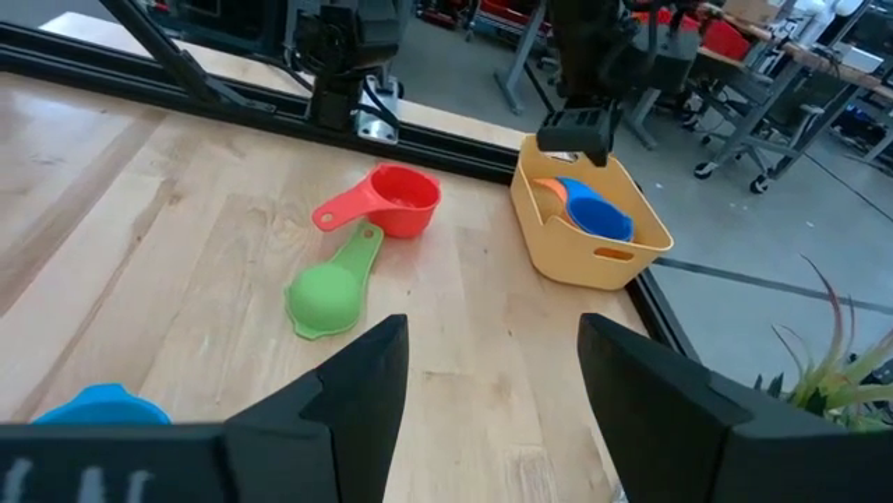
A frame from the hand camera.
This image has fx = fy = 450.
Question: Which half of the picture would contain the blue cup at (103, 404), left or right, after a flip that keeps the left and right edges where they are?
Answer: Left.

Question: If the handle at (355, 203) were pushed straight away from the blue cup at (103, 404), which way would it move from the camera's view, left or right?
Answer: Right.

Question: If an ultrasonic sensor beside the lens pinged both, which echo would return first: the blue cup at (103, 404) or the red measuring cup at (395, 214)?
Answer: The blue cup.

Question: Sweeping a ruler's edge bottom-to-top across the picture, which object does it meet first, the red measuring cup at (395, 214) or the blue cup at (103, 404)?
Answer: The blue cup.

Question: If the photo is trimmed a little at a time from the top, which of the blue cup at (103, 404) or the handle at (355, 203) gets cut off first?
Answer: The handle.

Question: Judging sizes from this photo as if everything were the same distance away, would you underestimate or overestimate the size of the red measuring cup at (395, 214) relative to the blue cup at (103, 404)?
Answer: Underestimate.

